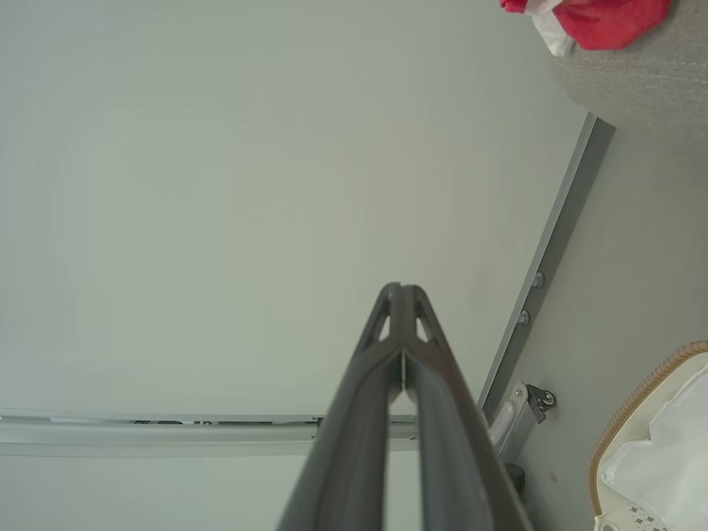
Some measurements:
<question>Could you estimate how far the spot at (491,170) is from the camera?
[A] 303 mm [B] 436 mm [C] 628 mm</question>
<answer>C</answer>
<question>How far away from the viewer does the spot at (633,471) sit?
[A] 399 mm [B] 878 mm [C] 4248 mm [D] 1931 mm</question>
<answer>A</answer>
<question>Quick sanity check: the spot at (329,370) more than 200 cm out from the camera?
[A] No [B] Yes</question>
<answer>A</answer>
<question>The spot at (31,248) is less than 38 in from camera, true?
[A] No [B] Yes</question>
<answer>B</answer>
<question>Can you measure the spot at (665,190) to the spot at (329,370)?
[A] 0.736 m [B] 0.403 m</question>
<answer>A</answer>
